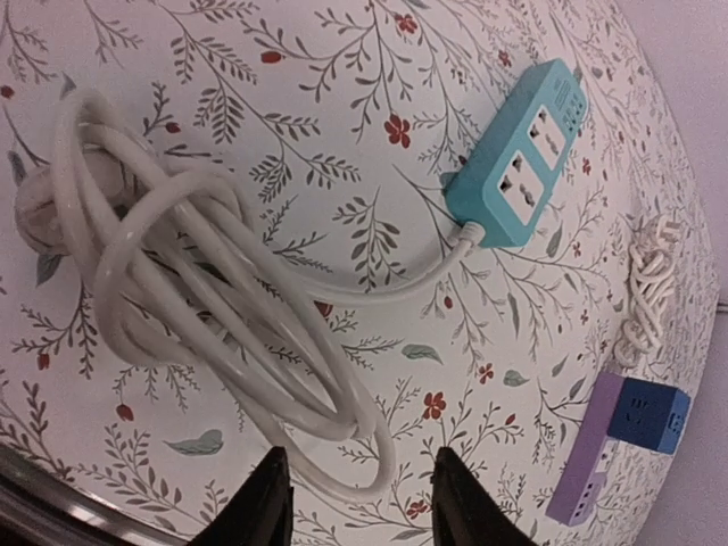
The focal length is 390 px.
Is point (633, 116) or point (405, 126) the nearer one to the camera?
point (405, 126)

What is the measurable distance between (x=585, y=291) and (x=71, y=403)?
37.1 centimetres

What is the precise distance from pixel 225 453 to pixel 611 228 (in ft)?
1.229

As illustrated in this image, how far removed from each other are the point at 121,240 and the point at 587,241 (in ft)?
1.116

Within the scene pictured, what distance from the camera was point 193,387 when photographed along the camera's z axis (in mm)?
160

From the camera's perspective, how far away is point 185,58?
0.496 feet

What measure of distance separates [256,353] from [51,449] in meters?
0.114

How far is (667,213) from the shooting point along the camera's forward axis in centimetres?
42.0

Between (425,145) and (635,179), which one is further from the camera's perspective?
(635,179)

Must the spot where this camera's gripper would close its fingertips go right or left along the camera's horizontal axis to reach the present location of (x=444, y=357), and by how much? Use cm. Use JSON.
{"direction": "right", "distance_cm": 5.0}

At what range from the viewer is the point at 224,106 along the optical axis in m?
0.162

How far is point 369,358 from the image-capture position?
0.202m

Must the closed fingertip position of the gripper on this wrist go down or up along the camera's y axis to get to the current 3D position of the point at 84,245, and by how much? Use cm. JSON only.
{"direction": "up", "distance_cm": 5.9}

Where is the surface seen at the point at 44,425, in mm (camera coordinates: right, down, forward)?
(-143, 72, 125)

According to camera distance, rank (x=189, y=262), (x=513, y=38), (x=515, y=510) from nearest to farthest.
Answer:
(x=189, y=262)
(x=513, y=38)
(x=515, y=510)

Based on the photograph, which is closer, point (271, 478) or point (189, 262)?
point (271, 478)

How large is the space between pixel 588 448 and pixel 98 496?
38.8 centimetres

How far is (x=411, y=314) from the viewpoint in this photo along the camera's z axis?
0.702 ft

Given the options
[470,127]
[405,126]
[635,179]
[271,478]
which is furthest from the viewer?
[635,179]

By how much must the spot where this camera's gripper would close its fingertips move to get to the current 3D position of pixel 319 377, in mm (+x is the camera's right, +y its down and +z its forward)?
(-19, -3, 75)

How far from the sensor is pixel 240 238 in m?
0.133

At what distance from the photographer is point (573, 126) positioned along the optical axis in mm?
241

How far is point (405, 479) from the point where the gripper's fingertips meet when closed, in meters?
0.151

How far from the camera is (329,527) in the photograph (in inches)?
7.62

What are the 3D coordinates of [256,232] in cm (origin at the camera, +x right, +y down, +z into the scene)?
(-4.7, -1.5, 17.2)

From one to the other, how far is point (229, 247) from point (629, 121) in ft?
1.504

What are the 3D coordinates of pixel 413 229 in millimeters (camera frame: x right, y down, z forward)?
(29, -21, 213)
